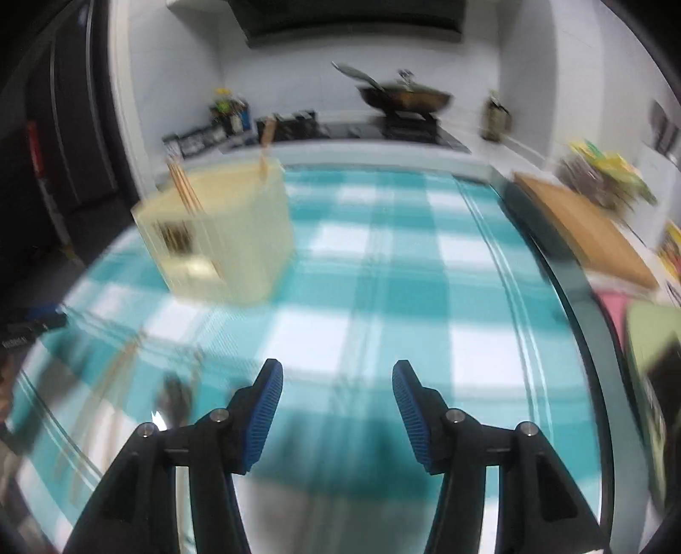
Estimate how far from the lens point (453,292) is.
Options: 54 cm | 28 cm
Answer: 28 cm
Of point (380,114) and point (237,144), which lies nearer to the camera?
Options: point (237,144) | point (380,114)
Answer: point (237,144)
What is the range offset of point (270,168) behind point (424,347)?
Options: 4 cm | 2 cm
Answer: 4 cm
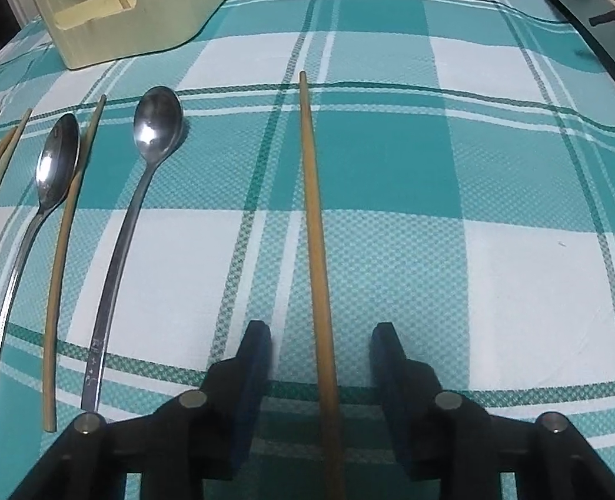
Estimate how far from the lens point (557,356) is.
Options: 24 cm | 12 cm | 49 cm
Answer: 12 cm
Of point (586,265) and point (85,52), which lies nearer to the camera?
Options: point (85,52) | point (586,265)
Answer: point (586,265)
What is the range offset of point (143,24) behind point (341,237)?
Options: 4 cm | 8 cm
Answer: 8 cm
